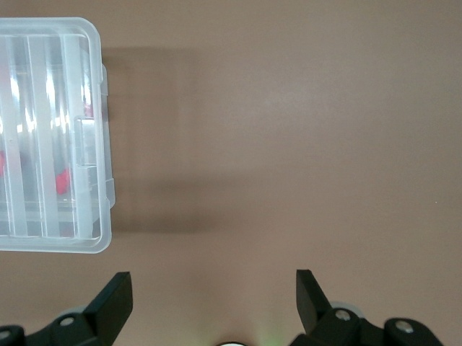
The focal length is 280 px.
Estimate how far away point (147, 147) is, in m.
0.64
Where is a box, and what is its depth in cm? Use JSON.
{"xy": [43, 93], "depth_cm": 48.5}
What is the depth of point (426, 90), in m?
0.58
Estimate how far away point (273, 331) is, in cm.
68.2
